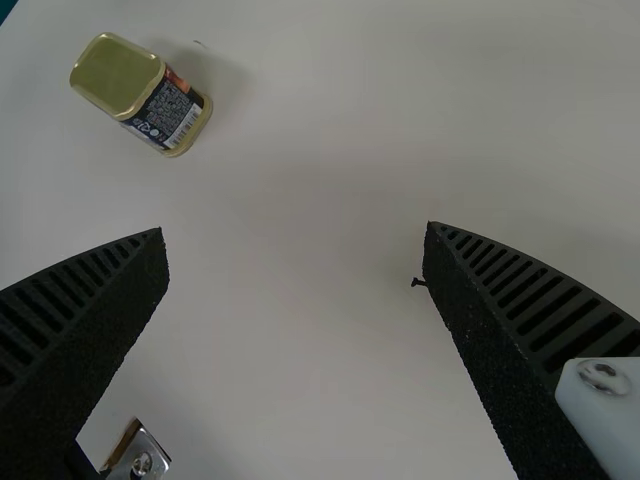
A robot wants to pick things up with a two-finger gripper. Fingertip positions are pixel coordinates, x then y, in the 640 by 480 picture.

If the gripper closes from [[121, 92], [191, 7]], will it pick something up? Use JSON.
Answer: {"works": false, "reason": "finger_hits_object"}

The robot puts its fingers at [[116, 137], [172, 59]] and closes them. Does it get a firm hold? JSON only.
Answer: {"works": true}

